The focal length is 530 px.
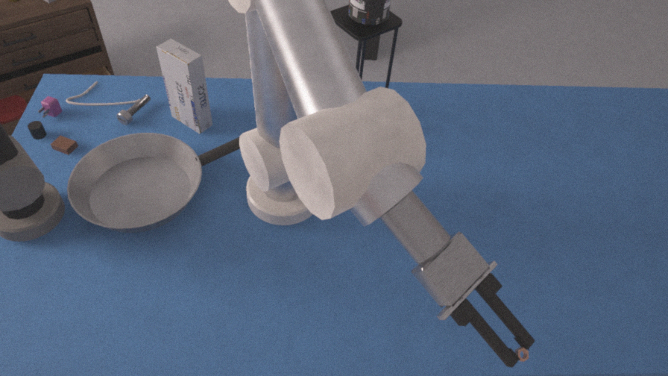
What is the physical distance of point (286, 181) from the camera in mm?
919

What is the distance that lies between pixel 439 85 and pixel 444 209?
1.287 feet

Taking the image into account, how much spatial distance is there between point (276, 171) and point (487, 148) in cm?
51.6

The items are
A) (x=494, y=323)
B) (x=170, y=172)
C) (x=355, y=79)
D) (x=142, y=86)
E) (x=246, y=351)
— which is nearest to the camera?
(x=355, y=79)

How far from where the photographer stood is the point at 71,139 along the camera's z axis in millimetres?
1082

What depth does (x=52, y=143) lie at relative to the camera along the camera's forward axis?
1072 millimetres

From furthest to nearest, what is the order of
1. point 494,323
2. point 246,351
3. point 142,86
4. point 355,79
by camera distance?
point 142,86 > point 494,323 > point 246,351 > point 355,79

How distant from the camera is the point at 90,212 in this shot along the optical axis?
972 millimetres

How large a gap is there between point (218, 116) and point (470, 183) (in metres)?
0.56

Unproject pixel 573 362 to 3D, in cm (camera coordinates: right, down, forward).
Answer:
(38.2, 27.7, 84.4)

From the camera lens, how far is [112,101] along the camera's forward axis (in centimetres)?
119.0

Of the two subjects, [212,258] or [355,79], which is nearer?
[355,79]

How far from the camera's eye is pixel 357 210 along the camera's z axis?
0.55 metres

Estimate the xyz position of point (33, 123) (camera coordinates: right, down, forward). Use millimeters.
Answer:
(-617, -133, 1089)

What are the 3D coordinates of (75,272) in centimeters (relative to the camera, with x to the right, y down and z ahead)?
(-43.8, 14.4, 89.9)

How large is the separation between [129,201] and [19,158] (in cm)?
20.3

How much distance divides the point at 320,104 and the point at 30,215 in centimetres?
65.1

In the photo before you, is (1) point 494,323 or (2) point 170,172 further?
(2) point 170,172

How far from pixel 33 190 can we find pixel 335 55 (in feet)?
1.98

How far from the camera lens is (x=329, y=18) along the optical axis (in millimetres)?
620

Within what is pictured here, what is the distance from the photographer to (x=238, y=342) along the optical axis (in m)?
0.83

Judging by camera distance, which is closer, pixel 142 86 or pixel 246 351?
pixel 246 351

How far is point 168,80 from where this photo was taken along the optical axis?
1.08 m
